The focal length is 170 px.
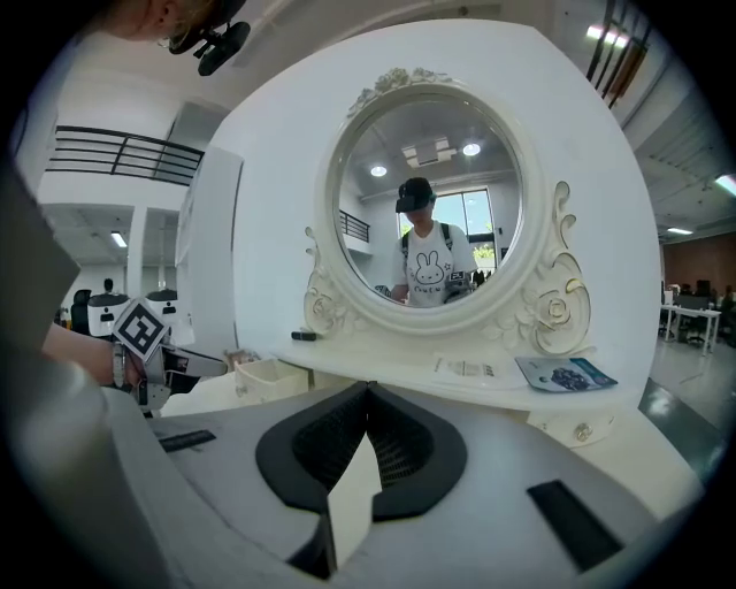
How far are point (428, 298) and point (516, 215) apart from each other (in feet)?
0.78

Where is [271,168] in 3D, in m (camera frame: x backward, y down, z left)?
(-0.616, -0.557, 0.425)

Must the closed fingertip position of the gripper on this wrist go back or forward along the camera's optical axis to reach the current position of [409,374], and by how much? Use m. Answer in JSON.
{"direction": "forward", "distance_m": 0.155}

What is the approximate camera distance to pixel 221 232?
0.79 metres

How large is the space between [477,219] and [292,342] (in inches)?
21.05

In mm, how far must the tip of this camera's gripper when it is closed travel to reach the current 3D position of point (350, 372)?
196

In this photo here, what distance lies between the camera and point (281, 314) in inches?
23.55

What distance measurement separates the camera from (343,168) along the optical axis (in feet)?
1.40

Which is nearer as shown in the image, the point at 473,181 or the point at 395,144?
the point at 473,181

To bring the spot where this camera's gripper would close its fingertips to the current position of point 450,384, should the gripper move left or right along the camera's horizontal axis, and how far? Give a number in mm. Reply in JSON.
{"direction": "right", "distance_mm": 124}

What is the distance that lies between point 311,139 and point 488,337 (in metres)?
0.79

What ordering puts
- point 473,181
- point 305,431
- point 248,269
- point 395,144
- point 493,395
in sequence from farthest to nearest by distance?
1. point 248,269
2. point 395,144
3. point 473,181
4. point 493,395
5. point 305,431

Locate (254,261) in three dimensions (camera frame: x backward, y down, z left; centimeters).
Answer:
(-69.7, -14.4, 50.8)

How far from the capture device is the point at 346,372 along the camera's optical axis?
0.935 feet

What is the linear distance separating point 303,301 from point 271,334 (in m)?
0.26

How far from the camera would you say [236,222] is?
82.8 cm

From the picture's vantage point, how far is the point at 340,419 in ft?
0.25

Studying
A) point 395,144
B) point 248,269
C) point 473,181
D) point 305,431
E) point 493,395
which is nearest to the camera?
point 305,431

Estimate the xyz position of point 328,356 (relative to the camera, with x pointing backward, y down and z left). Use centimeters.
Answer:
(-36.2, 13.6, 8.5)

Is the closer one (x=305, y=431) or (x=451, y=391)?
(x=305, y=431)

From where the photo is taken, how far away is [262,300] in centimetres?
67.0

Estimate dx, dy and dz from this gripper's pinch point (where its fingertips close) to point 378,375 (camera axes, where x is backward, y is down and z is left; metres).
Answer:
(-0.159, 0.080, -0.025)

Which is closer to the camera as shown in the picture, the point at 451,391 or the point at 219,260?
the point at 451,391

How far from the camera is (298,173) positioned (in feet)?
1.70

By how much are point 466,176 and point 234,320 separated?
3.959 feet

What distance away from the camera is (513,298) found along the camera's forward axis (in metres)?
0.24

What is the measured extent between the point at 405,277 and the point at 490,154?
1.073ft
